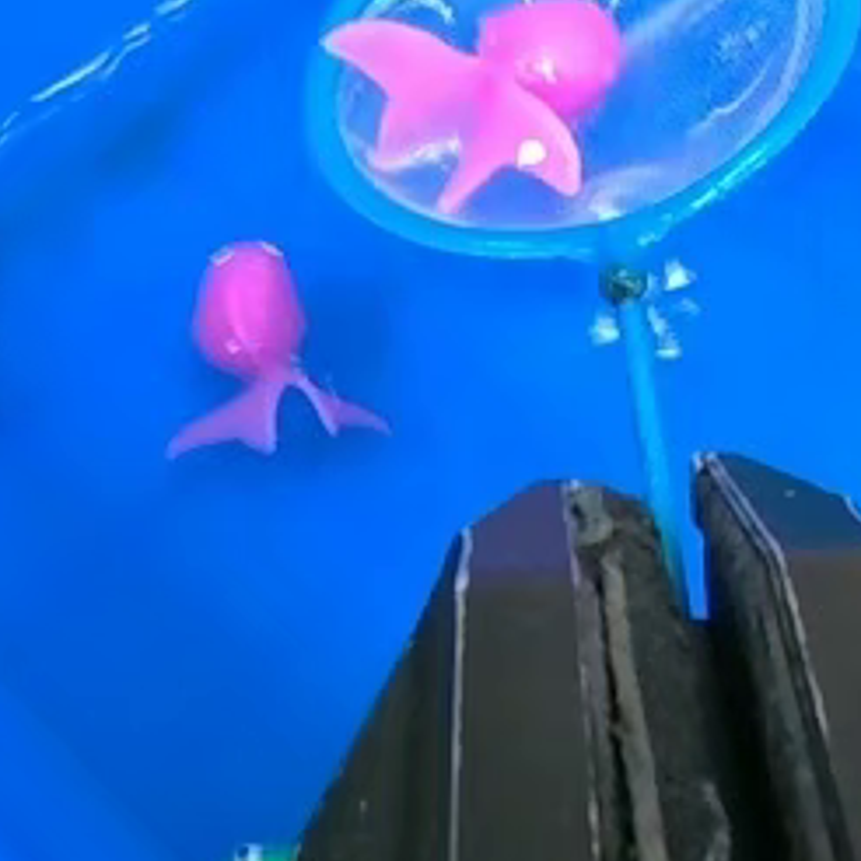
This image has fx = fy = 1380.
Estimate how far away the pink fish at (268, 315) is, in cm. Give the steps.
True span: about 2.8 cm
Endpoints: (263, 241), (276, 412)
Span in pixels = sqrt((276 - 263)^2 + (412 - 241)^2) = 171 px
Distance = focal length * true span / span in pixels = 1380 * 2.8 / 171 = 22.6 cm
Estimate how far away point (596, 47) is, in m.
0.173
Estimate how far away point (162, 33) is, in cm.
26.0
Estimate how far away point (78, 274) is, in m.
0.241
